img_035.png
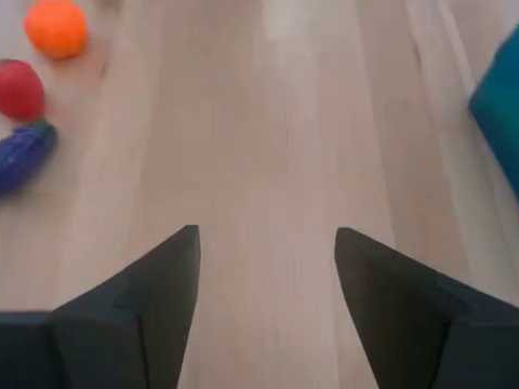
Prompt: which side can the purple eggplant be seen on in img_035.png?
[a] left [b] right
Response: a

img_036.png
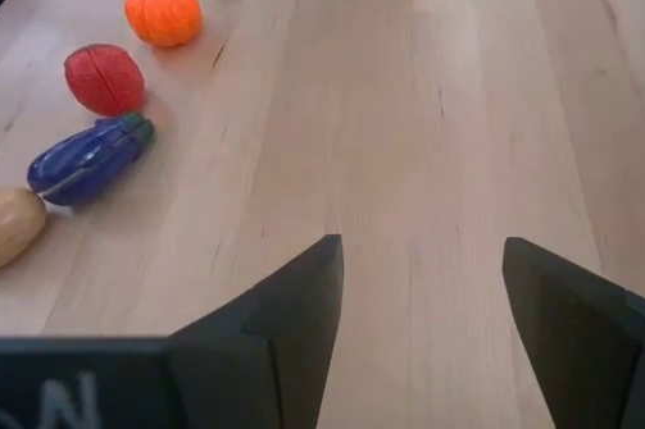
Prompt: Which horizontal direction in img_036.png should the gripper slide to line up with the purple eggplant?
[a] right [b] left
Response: b

